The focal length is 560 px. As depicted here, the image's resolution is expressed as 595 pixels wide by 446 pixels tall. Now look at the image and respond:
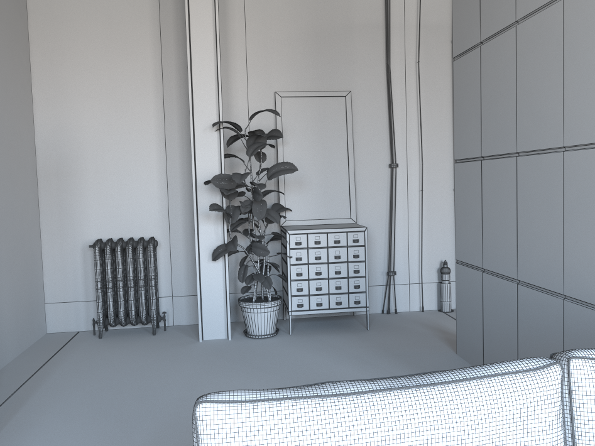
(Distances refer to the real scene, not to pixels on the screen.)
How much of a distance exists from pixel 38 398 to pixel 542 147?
374 cm

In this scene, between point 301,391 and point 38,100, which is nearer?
point 301,391

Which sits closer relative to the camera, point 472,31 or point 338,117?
point 472,31

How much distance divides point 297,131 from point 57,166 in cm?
249

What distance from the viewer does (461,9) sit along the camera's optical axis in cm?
428

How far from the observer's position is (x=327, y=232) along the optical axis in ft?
17.7

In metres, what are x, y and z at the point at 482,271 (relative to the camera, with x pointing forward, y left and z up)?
(4.10, -1.37, -0.36)

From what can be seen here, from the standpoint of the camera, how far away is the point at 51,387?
4.19 metres

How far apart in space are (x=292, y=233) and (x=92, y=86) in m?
2.55

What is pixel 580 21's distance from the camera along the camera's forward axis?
9.32ft

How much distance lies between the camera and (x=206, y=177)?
5.25 metres

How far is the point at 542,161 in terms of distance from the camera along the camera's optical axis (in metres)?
3.24

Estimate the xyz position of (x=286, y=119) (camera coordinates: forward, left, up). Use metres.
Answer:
(5.89, 0.11, 1.09)

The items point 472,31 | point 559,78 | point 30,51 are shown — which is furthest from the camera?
point 30,51

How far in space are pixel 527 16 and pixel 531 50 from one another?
0.23m

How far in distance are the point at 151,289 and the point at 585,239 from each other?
13.2 ft

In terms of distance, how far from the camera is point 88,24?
5.65 metres

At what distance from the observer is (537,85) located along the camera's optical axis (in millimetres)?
3263

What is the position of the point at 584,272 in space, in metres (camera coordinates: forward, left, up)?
(2.90, -1.50, -0.26)

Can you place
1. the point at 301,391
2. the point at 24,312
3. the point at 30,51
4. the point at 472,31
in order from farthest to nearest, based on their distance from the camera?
the point at 30,51
the point at 24,312
the point at 472,31
the point at 301,391

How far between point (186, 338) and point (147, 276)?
2.67ft

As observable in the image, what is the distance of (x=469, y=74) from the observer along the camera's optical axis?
4193 millimetres
